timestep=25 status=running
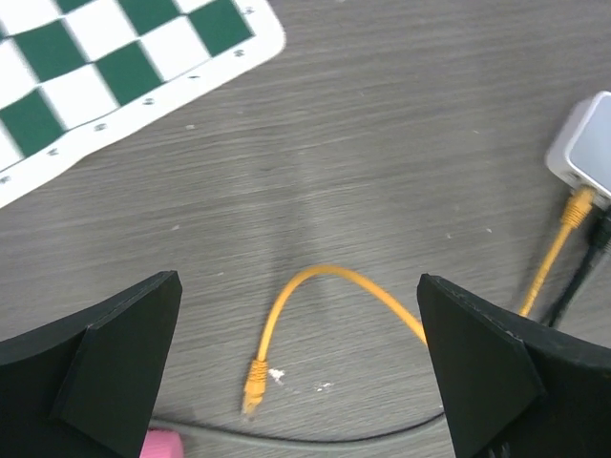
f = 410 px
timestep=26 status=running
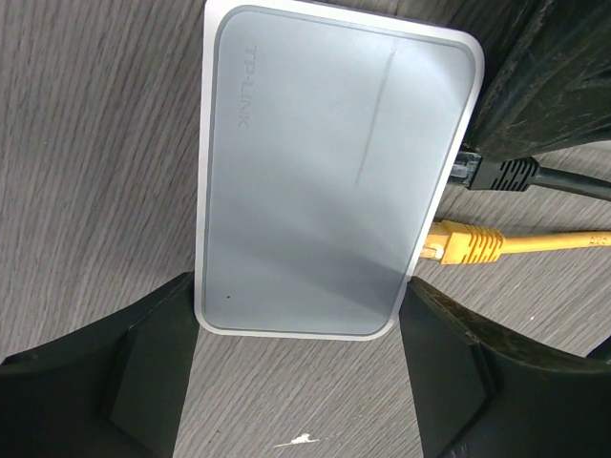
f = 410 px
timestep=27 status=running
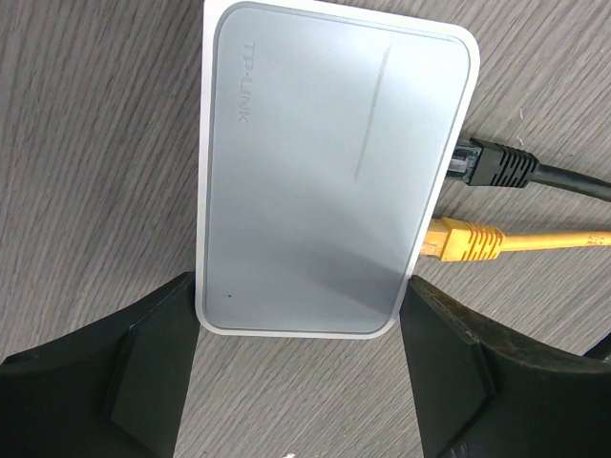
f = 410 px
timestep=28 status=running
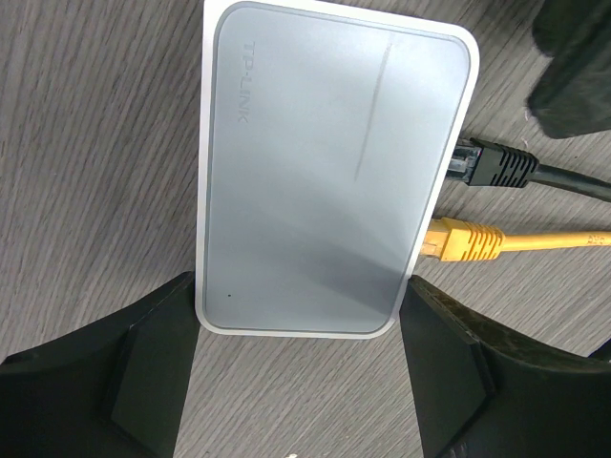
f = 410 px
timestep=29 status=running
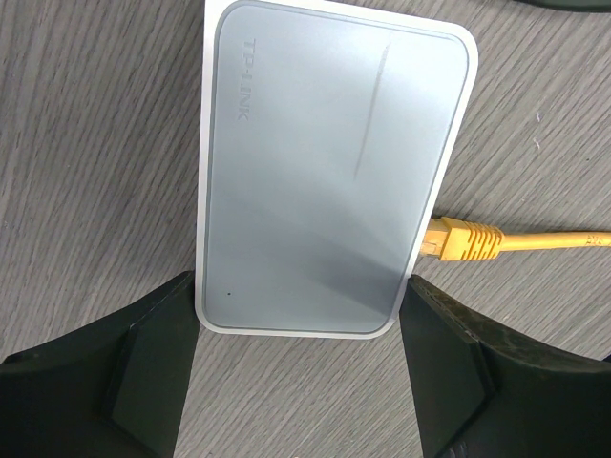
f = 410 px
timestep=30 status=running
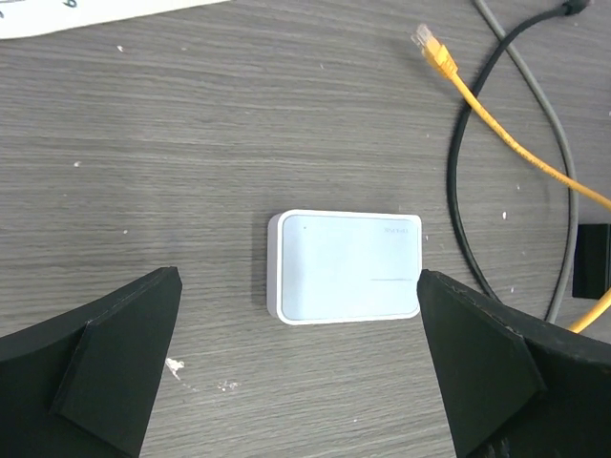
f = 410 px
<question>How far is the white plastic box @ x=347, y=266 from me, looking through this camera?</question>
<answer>26.0 centimetres</answer>
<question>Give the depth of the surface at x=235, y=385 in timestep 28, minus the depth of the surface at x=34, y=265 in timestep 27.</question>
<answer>4.3 centimetres</answer>
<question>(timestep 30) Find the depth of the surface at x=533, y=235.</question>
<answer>35.2 centimetres</answer>
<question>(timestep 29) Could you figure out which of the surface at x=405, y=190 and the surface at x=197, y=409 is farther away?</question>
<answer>The surface at x=197, y=409</answer>
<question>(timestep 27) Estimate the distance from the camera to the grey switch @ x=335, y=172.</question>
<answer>11.4 centimetres</answer>
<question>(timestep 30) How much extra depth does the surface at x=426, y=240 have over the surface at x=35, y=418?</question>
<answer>24.0 centimetres</answer>
